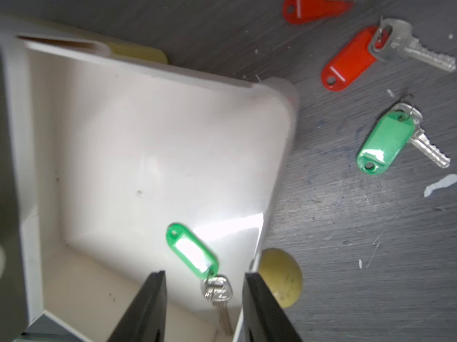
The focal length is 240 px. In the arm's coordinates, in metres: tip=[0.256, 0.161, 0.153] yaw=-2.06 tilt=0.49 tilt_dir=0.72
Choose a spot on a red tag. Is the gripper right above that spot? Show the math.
Red tag: pixel (307, 6)
Where the gripper would land: (261, 200)
Gap right in the image ≈ 0.007 m
Gap up in the image ≈ 0.115 m
Image right, in the arm's axes = (cos(yaw), sin(yaw)) = (cos(-2.06), sin(-2.06)) = (-0.470, -0.883)
Image up, in the arm's axes = (-sin(yaw), cos(yaw)) = (0.883, -0.470)
Move = gap right × image right + gap up × image up = 0.007 × (-0.470, -0.883) + 0.115 × (0.883, -0.470) = (0.098, -0.060) m
Goal = tip + move = (0.256, 0.161) + (0.098, -0.060) = (0.354, 0.101) m
Length of the move = √(0.098² + (-0.060)²) = 0.115 m
Lined up (within 0.02 m)? 0.115 ≥ 0.02, so no
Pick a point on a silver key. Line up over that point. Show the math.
Silver key: pixel (401, 44)
Where the gripper would land: (261, 200)
Gap right in the image ≈ 0.068 m
Gap up in the image ≈ 0.089 m
Image right, in the arm's axes = (cos(yaw), sin(yaw)) = (cos(-2.06), sin(-2.06)) = (-0.470, -0.883)
Image up, in the arm's axes = (-sin(yaw), cos(yaw)) = (0.883, -0.470)
Move = gap right × image right + gap up × image up = 0.068 × (-0.470, -0.883) + 0.089 × (0.883, -0.470) = (0.047, -0.102) m
Goal = tip + move = (0.256, 0.161) + (0.047, -0.102) = (0.303, 0.059) m
Length of the move = √(0.047² + (-0.102)²) = 0.112 m
Already lined up (within 0.02 m)? 0.112 ≥ 0.02, so no
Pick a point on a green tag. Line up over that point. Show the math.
Green tag: pixel (186, 245)
Where the gripper would land: (261, 200)
Gap right in the image ≈ -0.053 m
Gap up in the image ≈ -0.045 m
Image right, in the arm's axes = (cos(yaw), sin(yaw)) = (cos(-2.06), sin(-2.06)) = (-0.470, -0.883)
Image up, in the arm's axes = (-sin(yaw), cos(yaw)) = (0.883, -0.470)
Move = gap right × image right + gap up × image up = -0.053 × (-0.470, -0.883) + (-0.045) × (0.883, -0.470) = (-0.015, 0.068) m
Goal = tip + move = (0.256, 0.161) + (-0.015, 0.068) = (0.241, 0.229) m
Length of the move = √((-0.015)² + 0.068²) = 0.070 m
Already lined up (within 0.02 m)? 0.070 ≥ 0.02, so no
